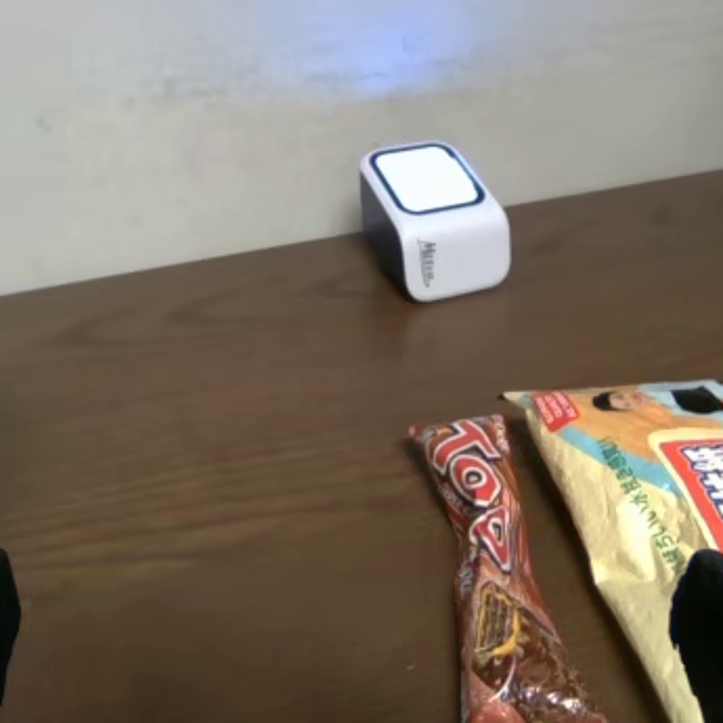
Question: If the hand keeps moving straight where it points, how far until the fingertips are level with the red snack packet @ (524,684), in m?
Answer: Looks like 0.088 meters.

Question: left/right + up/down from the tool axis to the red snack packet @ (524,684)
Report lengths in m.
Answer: Shift it 0.064 meters to the right and 0.136 meters down.

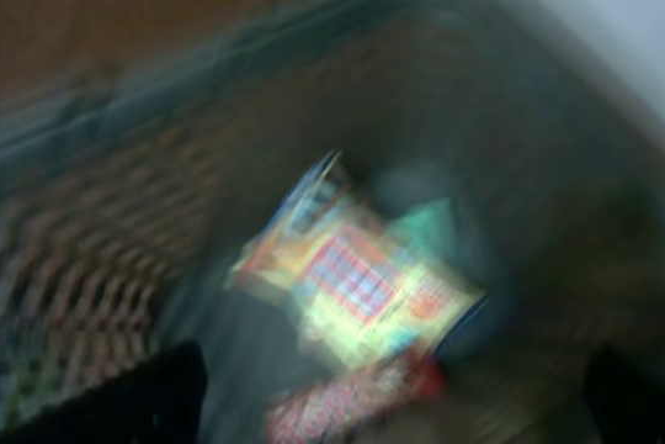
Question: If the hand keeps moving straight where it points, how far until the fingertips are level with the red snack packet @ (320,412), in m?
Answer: Looks like 0.191 meters.

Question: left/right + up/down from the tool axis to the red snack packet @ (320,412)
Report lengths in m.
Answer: Shift it 0.069 meters to the left and 0.259 meters down.

